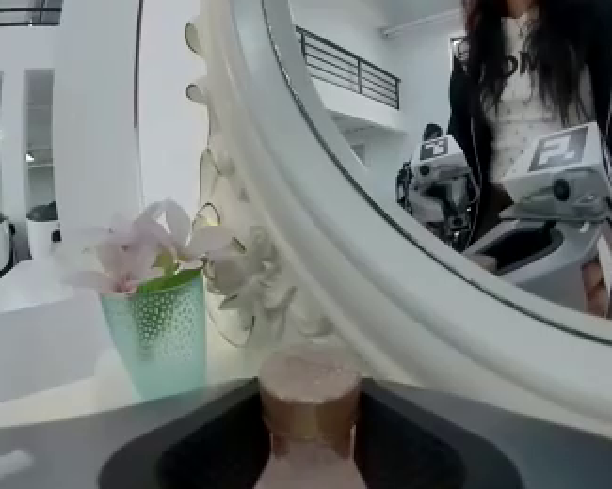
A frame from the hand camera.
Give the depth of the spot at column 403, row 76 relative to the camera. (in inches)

164.8

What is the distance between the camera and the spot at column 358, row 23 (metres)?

3.663

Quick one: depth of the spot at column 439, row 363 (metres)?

0.096

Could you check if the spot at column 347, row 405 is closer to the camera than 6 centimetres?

nope

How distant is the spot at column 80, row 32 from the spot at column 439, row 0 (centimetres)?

489.7

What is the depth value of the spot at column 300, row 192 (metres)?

0.139

